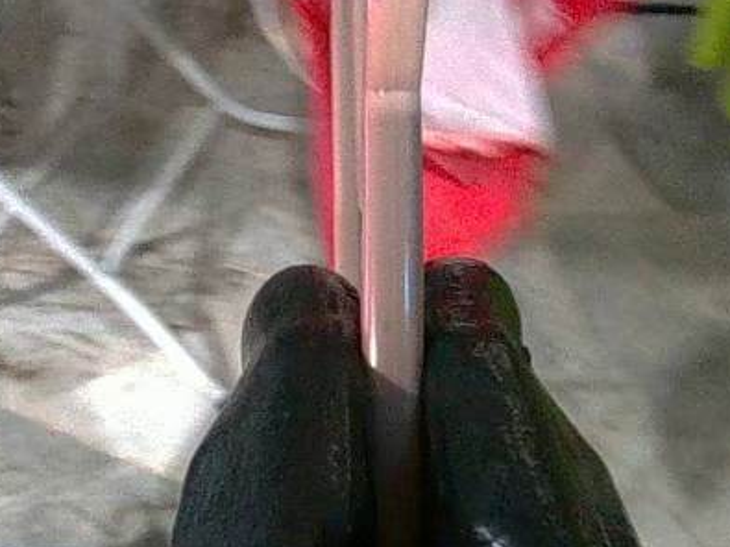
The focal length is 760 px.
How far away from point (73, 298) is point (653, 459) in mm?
771

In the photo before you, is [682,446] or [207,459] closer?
[207,459]

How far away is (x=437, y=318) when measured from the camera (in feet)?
0.261

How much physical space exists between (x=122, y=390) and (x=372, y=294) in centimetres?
92.9

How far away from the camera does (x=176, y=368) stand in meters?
0.947

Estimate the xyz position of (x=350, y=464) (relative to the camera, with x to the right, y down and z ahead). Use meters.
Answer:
(-0.001, 0.016, 0.062)

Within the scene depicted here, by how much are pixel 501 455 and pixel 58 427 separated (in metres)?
0.966

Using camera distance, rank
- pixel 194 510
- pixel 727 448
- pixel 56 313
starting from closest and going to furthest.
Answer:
pixel 194 510, pixel 727 448, pixel 56 313

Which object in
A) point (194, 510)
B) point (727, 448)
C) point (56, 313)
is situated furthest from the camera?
point (56, 313)

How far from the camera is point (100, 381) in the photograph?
3.128ft

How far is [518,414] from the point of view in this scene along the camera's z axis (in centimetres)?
6.6

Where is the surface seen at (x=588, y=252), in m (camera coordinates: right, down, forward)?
(0.279, -0.028, 0.964)

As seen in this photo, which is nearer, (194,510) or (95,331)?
(194,510)

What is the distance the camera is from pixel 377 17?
8.0 cm

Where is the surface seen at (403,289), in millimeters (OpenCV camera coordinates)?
(4, 1, 76)

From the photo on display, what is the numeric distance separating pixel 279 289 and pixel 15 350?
104.5 centimetres

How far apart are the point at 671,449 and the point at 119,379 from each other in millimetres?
655

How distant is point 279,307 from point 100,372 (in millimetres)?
954

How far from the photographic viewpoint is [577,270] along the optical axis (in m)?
0.950

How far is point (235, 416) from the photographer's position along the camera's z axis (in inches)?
2.58

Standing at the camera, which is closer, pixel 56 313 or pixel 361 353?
pixel 361 353

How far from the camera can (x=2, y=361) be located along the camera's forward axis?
39.41 inches

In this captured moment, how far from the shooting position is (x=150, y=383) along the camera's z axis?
3.087ft
